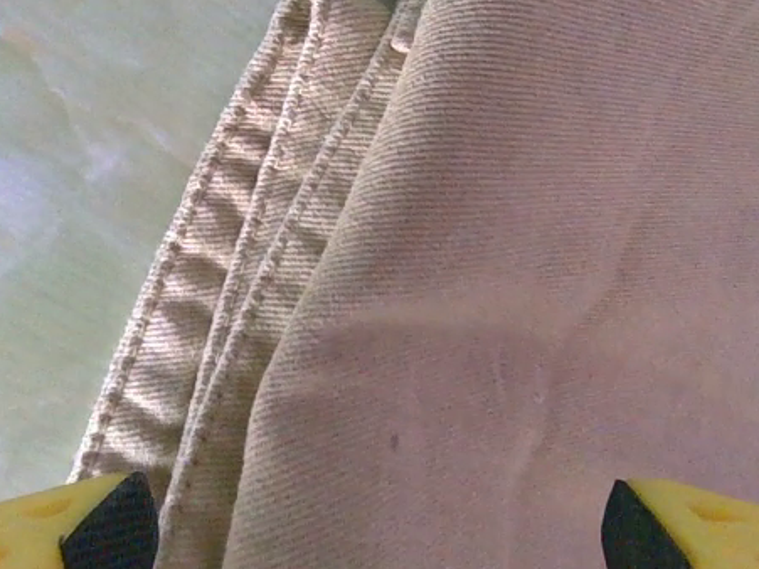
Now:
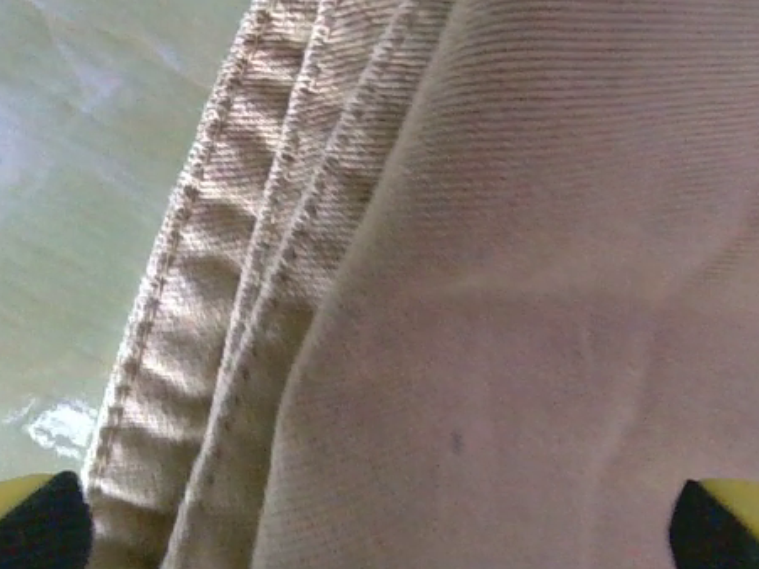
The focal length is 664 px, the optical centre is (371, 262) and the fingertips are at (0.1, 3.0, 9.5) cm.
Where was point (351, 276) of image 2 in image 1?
[312, 302]
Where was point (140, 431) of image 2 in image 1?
[118, 456]
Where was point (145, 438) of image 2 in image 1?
[122, 462]
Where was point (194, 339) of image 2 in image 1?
[170, 372]
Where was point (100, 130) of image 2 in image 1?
[102, 196]
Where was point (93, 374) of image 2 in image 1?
[78, 406]
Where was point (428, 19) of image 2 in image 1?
[367, 116]
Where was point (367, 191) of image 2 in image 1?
[321, 245]
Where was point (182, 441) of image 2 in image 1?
[154, 466]
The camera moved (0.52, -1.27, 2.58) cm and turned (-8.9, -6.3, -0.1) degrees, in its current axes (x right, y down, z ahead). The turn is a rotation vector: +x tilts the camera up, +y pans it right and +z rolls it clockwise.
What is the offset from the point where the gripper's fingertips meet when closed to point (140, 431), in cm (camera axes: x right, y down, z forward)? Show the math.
In image 1: (118, 456)
Lens distortion: small
Without the rotation = (118, 456) rotated by (8.9, 6.3, 0.1) degrees = (205, 343)
Parallax in y = 343 - 431 = -88 px
Pixels from centre = 343 - 262 = 81 px
Depth = (focal length * move down - pixels from centre * move ahead) / parallax = (664 * (-1.27) - 81 * 2.58) / (-88) = (-843.28 - 208.98) / (-88) = -1052.26 / (-88) = 12.0 cm
Right of the camera = (x - centre x) * depth / focal length = (140 - 371) * 12.0 / 664 = -4.2 cm
Down from the camera = (y - centre y) * depth / focal length = (431 - 262) * 12.0 / 664 = 3.1 cm
From the fingertips = (right, down, depth) - fingertips = (-4.2, 3.1, 12.0) - (0.1, 3.0, 9.5) = (-4.3, 0.1, 2.5) cm
If I closed now, would that point be between the fingertips? no
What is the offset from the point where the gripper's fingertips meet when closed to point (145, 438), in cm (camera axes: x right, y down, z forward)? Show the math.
In image 1: (122, 462)
Lens distortion: small
Without the rotation = (122, 462) rotated by (8.9, 6.3, 0.1) degrees = (209, 349)
Parallax in y = 349 - 438 = -89 px
Pixels from centre = 349 - 262 = 87 px
Depth = (focal length * move down - pixels from centre * move ahead) / parallax = (664 * (-1.27) - 87 * 2.58) / (-89) = (-843.28 - 224.46) / (-89) = -1067.74 / (-89) = 12.0 cm
Right of the camera = (x - centre x) * depth / focal length = (145 - 371) * 12.0 / 664 = -4.1 cm
Down from the camera = (y - centre y) * depth / focal length = (438 - 262) * 12.0 / 664 = 3.2 cm
From the fingertips = (right, down, depth) - fingertips = (-4.1, 3.2, 12.0) - (0.1, 3.0, 9.5) = (-4.2, 0.2, 2.5) cm
If I closed now, would that point be between the fingertips? no
